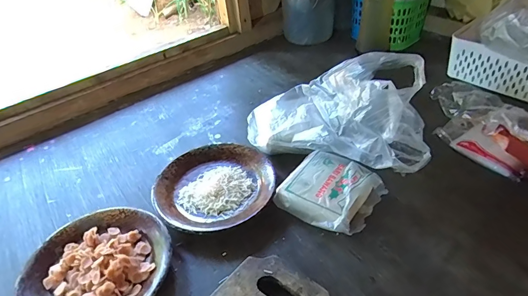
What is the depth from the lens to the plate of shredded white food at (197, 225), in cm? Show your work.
Edge pixels: (152, 187), (274, 187)
Actual size parallel to the image plane ≈ 19.3 cm
Size in pixels = 274 - 152 = 122 px
Focal length ≈ 360 px
Depth = focal length × actual size / size in pixels = 360 × 19.3 / 122 = 57.0 cm
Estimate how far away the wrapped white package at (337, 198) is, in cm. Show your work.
Edge pixels: (283, 180), (365, 226)
Actual size parallel to the image plane ≈ 13.8 cm
Size in pixels = √((365 - 283)² + (226 - 180)²) = 94 px
Depth = focal length × actual size / size in pixels = 360 × 13.8 / 94 = 52.9 cm
